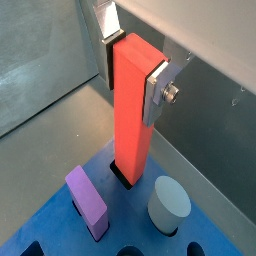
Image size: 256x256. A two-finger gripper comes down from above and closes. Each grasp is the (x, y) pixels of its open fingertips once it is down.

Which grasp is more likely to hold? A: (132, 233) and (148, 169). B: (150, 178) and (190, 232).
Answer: B

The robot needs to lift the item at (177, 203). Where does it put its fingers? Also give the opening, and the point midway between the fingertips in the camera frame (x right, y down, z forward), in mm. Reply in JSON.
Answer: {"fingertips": [[136, 201], [194, 215]], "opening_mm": 73, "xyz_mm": [51, 76, 196]}

